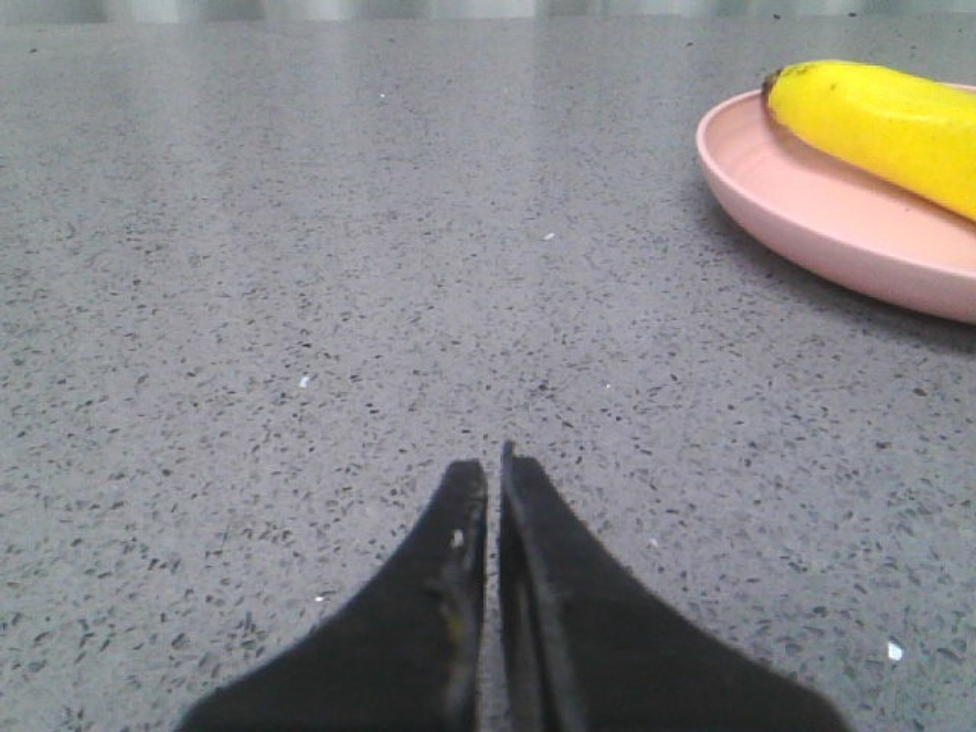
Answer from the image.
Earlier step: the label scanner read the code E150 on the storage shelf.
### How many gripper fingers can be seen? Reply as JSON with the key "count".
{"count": 2}

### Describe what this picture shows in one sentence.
A yellow banana lies on a pink plate at the right side of a speckled grey surface.

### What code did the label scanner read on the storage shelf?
E150

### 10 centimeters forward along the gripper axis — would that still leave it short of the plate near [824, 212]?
yes

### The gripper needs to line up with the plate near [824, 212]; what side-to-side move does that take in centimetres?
right 13.5

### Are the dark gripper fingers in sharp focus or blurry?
The gripper fingers look blurry.

